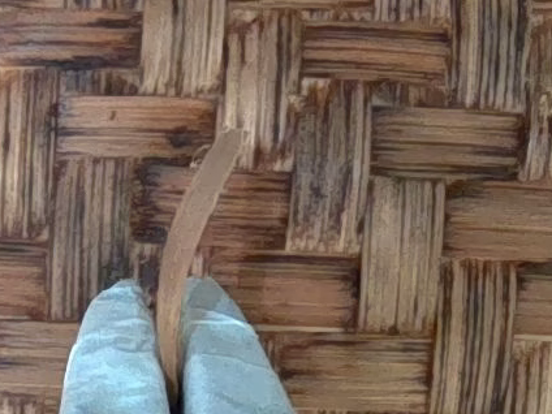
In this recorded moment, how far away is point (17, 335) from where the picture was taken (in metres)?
0.145

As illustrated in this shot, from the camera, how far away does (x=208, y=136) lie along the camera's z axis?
5.91 inches

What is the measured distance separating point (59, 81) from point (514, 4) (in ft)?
0.255

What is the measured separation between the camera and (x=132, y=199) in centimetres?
14.8

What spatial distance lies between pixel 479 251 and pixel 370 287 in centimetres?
2.0

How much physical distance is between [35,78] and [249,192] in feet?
0.138

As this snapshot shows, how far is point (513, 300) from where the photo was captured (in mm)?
159

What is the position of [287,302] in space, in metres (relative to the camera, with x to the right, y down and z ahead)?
(0.001, 0.017, 0.153)

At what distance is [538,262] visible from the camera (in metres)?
0.160

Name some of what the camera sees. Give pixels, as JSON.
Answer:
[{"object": "thin brown strip handle", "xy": [195, 199]}]

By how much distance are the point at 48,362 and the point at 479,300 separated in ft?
0.252

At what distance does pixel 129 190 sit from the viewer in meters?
0.148

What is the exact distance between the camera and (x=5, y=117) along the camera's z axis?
0.473 ft

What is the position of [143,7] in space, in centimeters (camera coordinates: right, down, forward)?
(-2.3, -3.4, 14.8)

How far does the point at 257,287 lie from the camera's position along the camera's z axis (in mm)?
152
